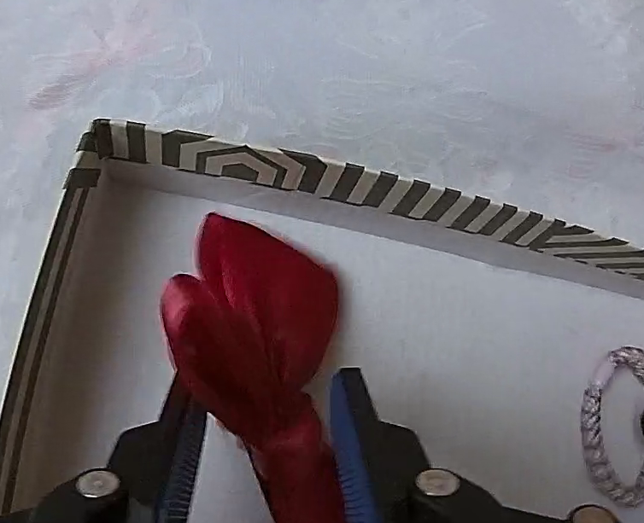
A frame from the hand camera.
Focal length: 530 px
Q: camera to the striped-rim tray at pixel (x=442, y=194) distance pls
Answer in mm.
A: About 151 millimeters.
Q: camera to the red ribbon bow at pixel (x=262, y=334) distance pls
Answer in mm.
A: About 134 millimeters.
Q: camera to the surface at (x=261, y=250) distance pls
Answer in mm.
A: About 144 millimeters.
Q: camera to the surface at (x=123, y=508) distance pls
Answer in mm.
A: About 74 millimeters.
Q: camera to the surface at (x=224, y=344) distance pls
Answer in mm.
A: About 117 millimeters.
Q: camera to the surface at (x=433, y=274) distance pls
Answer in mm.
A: About 177 millimeters.
